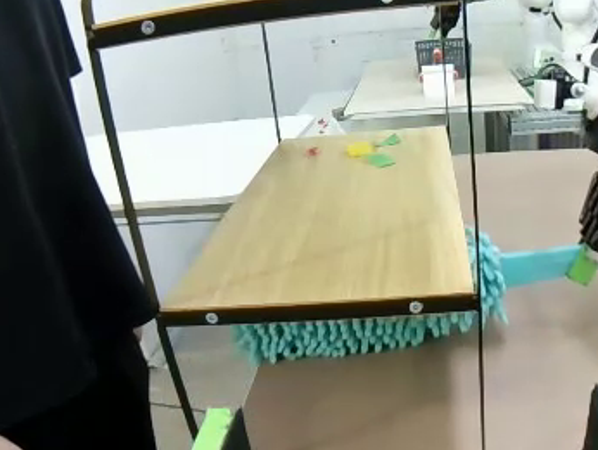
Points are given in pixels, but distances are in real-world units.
The distance from the spot at x=389, y=277 to the spot at x=111, y=199 is 0.902 m.
The distance from the spot at x=184, y=321 to the spot at x=590, y=18 is 1.823 m.
The distance from the spot at x=33, y=59 to the spot at x=483, y=25 is 2.947 m.
From where the picture was taken, the spot at x=389, y=277 is about 0.388 m away.
Given the spot at x=483, y=25 and the spot at x=33, y=59, the farther one from the lens is the spot at x=483, y=25.
From where the picture was taken, the spot at x=111, y=199 is about 1.180 m away.
